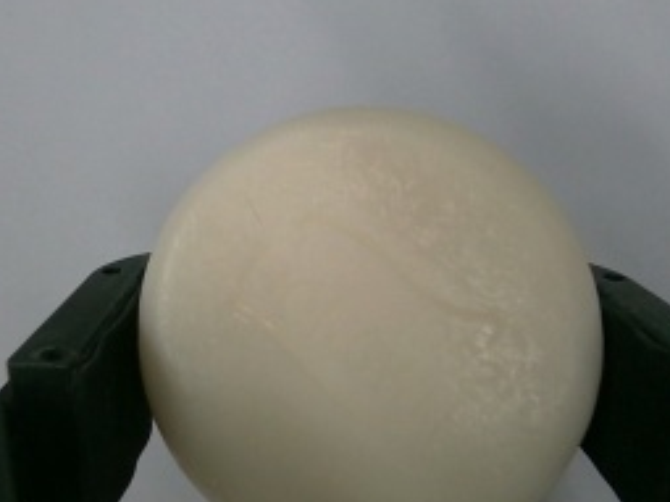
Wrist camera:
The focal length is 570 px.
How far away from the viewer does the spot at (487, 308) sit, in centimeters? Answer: Approximately 7.4 cm.
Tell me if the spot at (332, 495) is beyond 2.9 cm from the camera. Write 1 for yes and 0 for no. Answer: 1
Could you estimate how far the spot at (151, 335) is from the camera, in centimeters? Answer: Approximately 7.6 cm.
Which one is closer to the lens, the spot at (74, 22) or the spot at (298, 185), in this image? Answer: The spot at (298, 185).
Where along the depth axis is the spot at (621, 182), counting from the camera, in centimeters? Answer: Approximately 12.6 cm.
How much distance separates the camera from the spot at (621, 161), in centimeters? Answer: Approximately 12.7 cm.
